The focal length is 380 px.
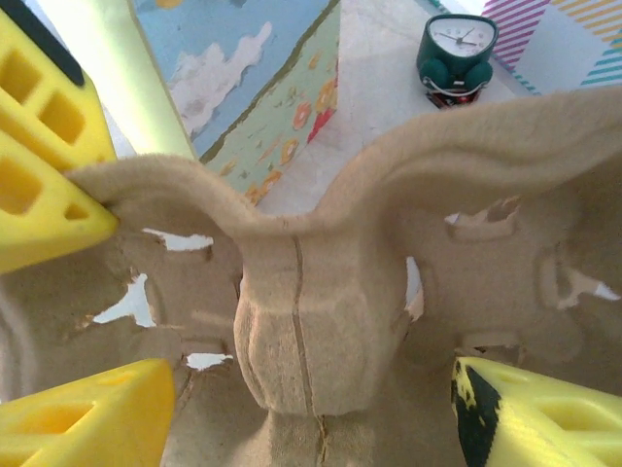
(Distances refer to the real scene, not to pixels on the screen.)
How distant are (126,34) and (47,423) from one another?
0.201 m

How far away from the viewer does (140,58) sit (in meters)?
0.218

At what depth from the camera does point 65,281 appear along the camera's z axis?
12.5 centimetres

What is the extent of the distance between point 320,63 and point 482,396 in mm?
360

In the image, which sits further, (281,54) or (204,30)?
(281,54)

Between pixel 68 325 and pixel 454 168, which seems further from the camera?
pixel 68 325

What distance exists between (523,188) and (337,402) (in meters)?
0.065

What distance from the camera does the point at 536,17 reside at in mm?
456

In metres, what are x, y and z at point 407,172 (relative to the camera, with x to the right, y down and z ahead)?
(0.022, -0.013, 0.081)

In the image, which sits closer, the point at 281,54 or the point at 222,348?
the point at 222,348

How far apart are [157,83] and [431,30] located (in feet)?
1.214

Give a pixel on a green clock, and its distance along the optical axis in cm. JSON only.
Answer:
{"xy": [457, 53], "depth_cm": 44.1}

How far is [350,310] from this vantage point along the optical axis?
0.288ft

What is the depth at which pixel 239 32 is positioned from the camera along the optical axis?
25.7 centimetres

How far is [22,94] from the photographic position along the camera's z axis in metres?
0.090

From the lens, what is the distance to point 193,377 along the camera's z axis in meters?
0.142

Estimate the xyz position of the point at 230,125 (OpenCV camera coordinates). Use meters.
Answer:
(-0.060, -0.086, 0.302)

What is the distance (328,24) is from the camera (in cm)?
35.3
